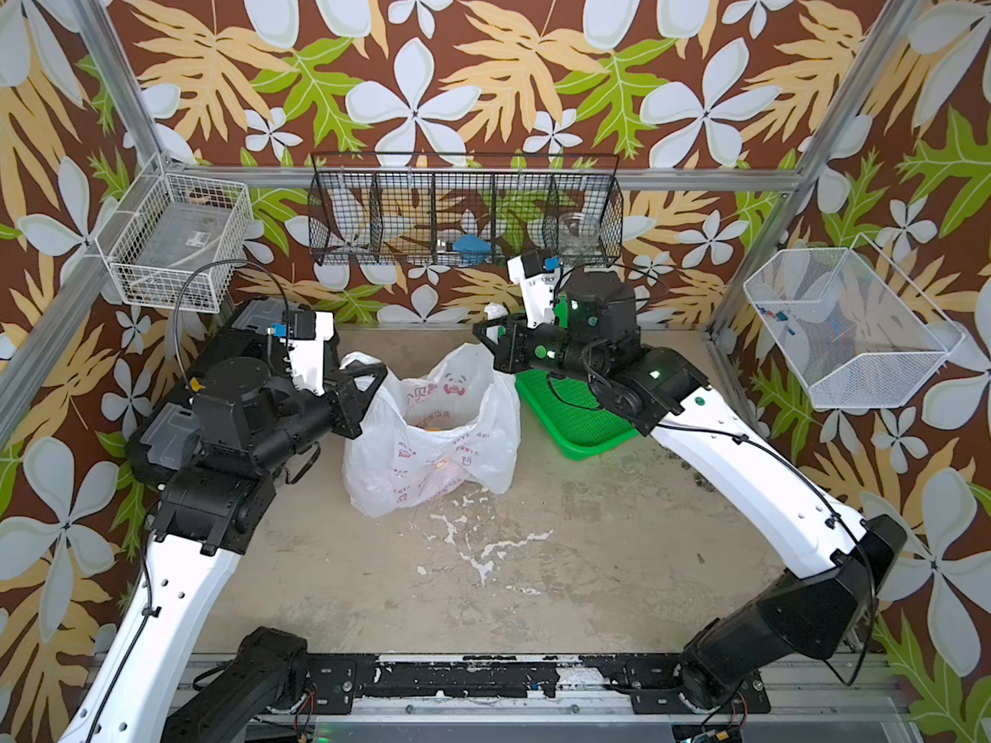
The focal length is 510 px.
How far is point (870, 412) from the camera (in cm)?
80.2
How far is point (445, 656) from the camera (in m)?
0.785
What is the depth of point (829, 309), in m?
0.895
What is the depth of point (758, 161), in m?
0.945
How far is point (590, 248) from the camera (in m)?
0.993
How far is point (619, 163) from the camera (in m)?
0.915
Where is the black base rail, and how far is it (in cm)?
(653, 686), 75.3 cm
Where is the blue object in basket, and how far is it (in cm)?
(473, 250), 95.9 cm
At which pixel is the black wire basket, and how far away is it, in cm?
(413, 210), 99.8 cm
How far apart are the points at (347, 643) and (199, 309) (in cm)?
58.7
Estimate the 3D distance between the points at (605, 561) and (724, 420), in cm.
49.1
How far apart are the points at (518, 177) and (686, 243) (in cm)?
42.1
